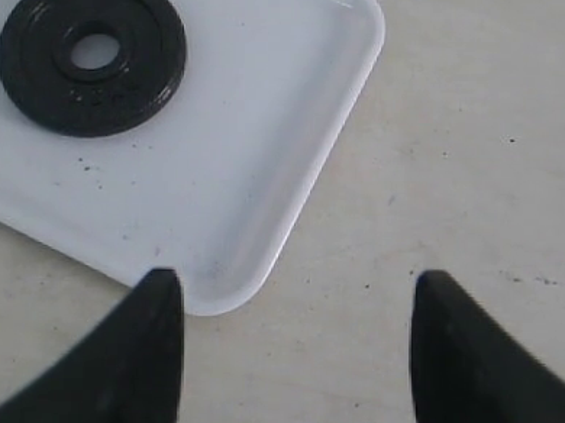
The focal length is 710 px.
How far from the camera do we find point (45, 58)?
0.352 meters

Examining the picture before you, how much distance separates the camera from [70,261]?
0.340 m

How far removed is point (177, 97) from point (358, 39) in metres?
0.100

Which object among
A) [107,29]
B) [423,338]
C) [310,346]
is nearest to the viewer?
[423,338]

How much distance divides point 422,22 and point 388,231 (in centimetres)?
12.0

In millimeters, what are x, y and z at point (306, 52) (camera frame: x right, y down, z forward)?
(13, -84, 372)

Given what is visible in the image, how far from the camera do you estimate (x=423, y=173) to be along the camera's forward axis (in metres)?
0.357

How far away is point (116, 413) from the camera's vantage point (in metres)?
0.079

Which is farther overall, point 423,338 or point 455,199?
point 455,199

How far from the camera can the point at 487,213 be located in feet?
1.157

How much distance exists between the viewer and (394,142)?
36.1 cm

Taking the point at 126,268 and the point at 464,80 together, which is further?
the point at 464,80

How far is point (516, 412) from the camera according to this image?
0.255ft

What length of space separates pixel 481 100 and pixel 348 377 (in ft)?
0.514

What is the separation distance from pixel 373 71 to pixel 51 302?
19.3 centimetres

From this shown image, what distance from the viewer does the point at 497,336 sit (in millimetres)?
95

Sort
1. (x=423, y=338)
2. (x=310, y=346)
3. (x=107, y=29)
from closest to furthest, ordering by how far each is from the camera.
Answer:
(x=423, y=338)
(x=310, y=346)
(x=107, y=29)

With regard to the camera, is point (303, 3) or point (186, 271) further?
point (303, 3)

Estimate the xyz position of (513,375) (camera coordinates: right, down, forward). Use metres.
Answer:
(0.027, 0.019, 0.085)

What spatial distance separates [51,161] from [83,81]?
41mm

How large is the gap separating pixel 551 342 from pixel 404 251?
0.255 feet

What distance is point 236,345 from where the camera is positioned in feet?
1.089

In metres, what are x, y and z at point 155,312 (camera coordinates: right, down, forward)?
(-0.017, 0.014, 0.101)
